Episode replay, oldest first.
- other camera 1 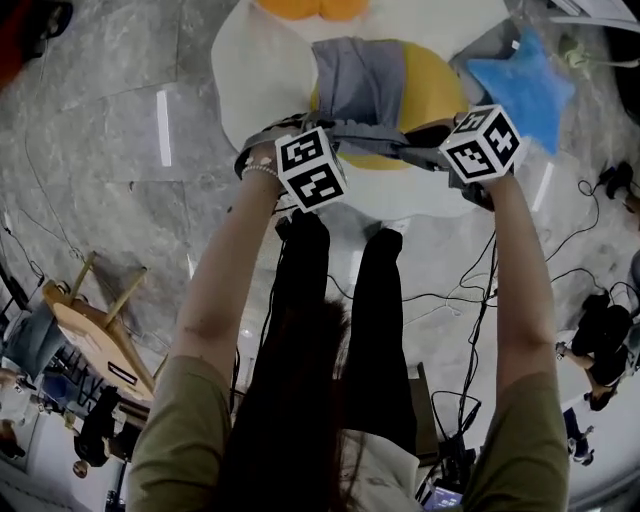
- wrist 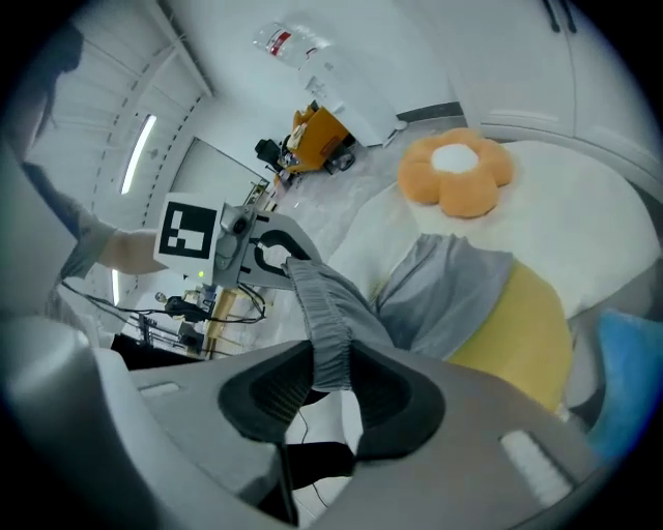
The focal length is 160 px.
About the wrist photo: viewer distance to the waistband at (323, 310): 12 cm.
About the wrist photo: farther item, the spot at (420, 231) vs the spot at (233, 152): The spot at (233, 152).
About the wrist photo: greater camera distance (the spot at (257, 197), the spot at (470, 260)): The spot at (257, 197).
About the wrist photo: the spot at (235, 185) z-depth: 288 cm.
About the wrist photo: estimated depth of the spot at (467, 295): 20 cm.
